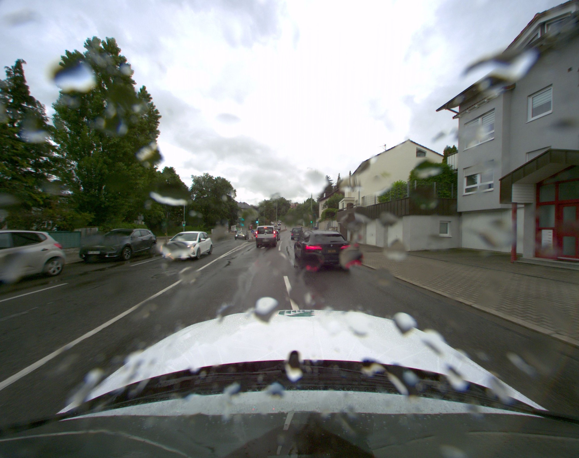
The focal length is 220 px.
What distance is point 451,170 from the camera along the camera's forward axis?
14863 mm

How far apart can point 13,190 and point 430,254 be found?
20.7 m

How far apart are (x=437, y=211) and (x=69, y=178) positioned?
24.1 metres

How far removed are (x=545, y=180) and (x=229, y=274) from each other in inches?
488

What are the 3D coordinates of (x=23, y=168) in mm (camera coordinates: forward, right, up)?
(11095, -13821, 2978)

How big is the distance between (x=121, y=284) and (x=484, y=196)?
17.4 meters

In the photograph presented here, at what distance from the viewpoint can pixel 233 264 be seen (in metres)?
9.73

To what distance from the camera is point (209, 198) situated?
59185 millimetres

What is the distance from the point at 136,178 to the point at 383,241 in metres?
20.0

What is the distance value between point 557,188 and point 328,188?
7251 cm

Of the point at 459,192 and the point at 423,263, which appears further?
the point at 459,192

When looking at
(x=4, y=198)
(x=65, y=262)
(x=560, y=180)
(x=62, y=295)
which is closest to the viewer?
(x=62, y=295)

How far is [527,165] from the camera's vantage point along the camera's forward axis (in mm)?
7974

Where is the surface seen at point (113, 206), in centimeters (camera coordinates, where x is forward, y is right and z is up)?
(1574, -1307, 155)

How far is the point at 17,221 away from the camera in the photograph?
1040 centimetres

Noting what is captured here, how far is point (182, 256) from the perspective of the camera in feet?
36.9

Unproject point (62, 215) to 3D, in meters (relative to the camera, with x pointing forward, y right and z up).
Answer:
(12.04, -12.86, 0.69)

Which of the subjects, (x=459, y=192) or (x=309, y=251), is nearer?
(x=309, y=251)

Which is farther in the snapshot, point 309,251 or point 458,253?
point 458,253

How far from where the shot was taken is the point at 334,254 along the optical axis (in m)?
7.48

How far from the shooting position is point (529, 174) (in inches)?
318

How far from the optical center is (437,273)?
6.99 meters

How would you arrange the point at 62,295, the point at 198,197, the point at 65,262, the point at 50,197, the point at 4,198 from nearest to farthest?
the point at 62,295 → the point at 65,262 → the point at 4,198 → the point at 50,197 → the point at 198,197
